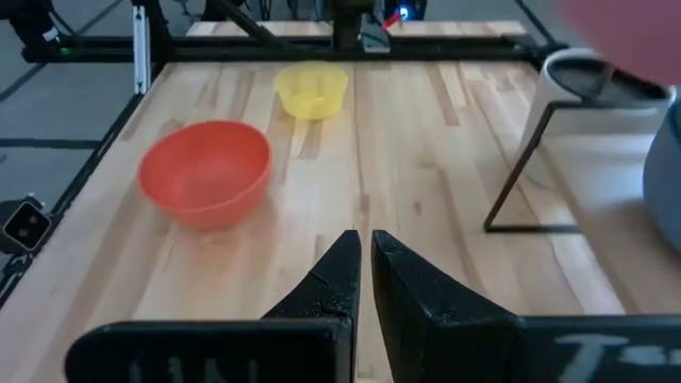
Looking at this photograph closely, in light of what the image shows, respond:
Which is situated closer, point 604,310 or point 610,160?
point 610,160

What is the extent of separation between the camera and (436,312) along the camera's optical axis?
61 mm

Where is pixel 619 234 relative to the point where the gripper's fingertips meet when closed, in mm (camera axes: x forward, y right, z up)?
(123, 180, -9)

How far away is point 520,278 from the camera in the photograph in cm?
37.2

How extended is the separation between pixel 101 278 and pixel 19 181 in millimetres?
1806

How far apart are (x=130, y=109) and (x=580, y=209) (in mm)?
642

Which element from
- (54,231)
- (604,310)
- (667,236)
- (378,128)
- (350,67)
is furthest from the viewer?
(350,67)

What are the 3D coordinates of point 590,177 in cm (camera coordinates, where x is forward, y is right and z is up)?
(26.7, 19.6, 1.3)

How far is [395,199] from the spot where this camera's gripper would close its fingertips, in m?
0.34

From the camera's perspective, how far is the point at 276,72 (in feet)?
2.16

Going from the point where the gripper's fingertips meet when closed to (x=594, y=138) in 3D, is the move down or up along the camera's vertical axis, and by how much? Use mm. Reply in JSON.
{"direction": "up", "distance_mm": 66}

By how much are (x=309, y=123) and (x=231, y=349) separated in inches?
21.09

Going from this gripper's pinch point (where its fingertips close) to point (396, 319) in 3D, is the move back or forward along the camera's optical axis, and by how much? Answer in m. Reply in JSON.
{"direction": "back", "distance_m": 0.030}

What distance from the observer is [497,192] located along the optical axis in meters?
0.46

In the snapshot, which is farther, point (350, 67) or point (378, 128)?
point (350, 67)

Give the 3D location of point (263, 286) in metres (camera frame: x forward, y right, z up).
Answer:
(0.368, -0.079, -0.099)

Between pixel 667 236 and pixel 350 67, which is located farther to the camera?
pixel 350 67

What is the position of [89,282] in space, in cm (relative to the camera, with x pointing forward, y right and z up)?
(37.1, -26.7, -9.6)

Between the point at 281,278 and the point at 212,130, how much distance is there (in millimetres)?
211

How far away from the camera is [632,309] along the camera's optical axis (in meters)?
0.20

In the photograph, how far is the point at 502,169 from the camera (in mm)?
484

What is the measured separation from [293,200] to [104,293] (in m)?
0.23

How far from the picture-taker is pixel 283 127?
54.8 centimetres

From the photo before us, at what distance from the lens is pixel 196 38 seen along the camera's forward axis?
2.337 feet

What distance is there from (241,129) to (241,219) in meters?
0.11

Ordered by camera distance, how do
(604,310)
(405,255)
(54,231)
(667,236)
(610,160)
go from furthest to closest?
(54,231), (604,310), (610,160), (667,236), (405,255)

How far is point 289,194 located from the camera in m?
0.45
